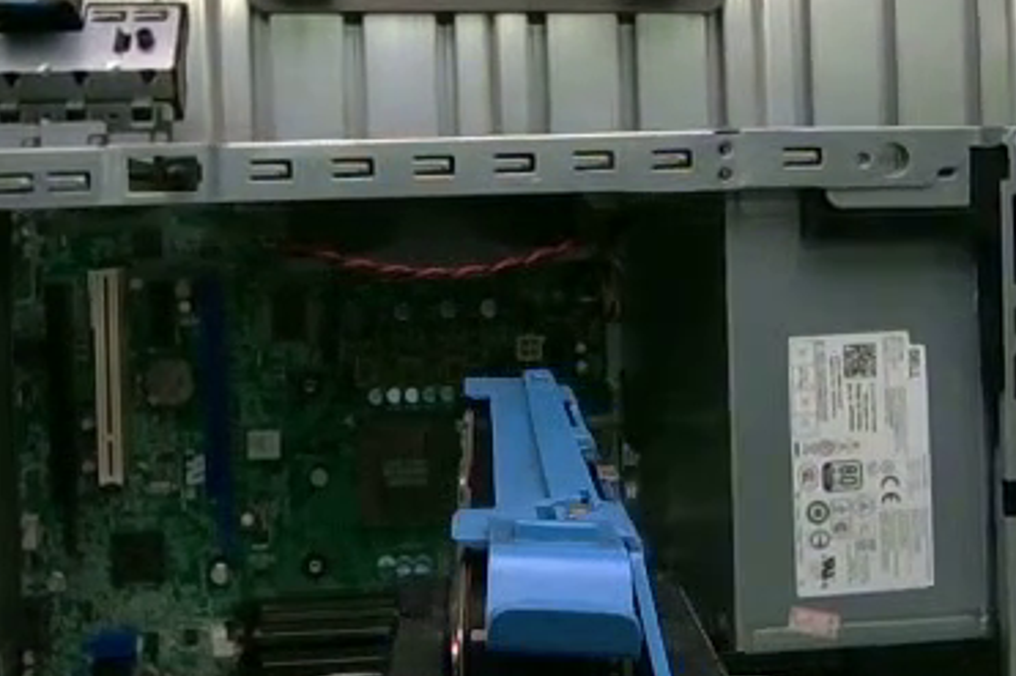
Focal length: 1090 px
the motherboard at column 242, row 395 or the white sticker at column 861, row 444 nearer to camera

the white sticker

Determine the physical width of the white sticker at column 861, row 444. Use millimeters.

42 millimeters

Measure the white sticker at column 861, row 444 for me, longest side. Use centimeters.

7.7 centimeters

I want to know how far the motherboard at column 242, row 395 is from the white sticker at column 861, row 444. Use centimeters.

24.4 centimeters

